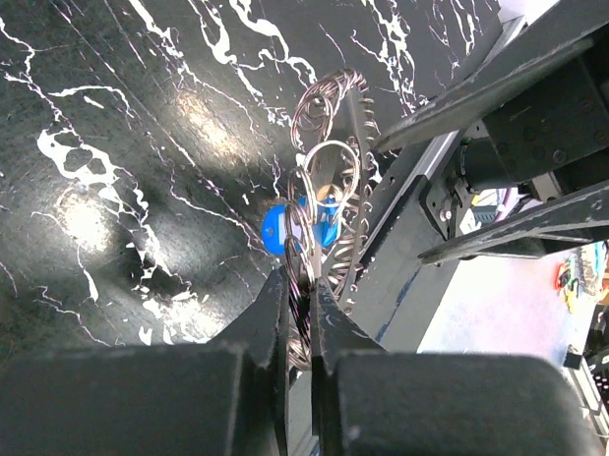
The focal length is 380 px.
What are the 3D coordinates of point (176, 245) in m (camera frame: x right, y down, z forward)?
(-0.085, 0.011, 0.255)

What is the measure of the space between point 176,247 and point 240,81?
0.432ft

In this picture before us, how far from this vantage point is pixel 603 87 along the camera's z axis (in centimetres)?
15.2

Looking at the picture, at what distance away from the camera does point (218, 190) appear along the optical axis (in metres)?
0.274

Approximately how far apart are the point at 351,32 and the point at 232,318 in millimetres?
279

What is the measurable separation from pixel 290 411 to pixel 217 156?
0.684 ft

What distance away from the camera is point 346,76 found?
158 mm

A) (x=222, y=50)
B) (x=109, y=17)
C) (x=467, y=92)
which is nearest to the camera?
(x=467, y=92)

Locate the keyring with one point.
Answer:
[333,142]

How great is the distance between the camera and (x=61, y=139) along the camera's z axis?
0.216 metres

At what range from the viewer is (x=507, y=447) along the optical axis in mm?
29

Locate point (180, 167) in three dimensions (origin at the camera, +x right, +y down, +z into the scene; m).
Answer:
(-0.083, -0.040, 0.257)

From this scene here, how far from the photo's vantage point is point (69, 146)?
218 mm

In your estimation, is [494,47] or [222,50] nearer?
[222,50]

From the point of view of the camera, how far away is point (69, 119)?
21.8 centimetres

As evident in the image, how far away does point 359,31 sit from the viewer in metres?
0.365

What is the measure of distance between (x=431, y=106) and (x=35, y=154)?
204 millimetres

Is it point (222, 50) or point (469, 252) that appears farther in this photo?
point (222, 50)

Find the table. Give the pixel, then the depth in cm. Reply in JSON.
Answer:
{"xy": [204, 120], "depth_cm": 26.8}
